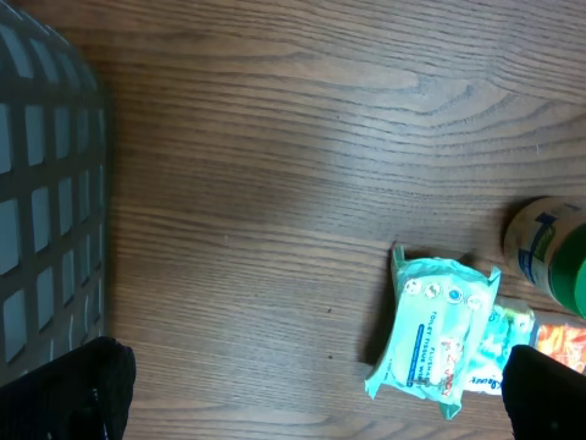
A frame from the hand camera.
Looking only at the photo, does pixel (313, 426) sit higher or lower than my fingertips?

Lower

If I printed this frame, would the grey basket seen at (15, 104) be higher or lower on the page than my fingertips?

Higher

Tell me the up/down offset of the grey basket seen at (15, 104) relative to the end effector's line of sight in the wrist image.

Up: 4.7 centimetres

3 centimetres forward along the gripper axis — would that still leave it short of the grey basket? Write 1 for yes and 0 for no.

1

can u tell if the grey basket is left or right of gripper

Left

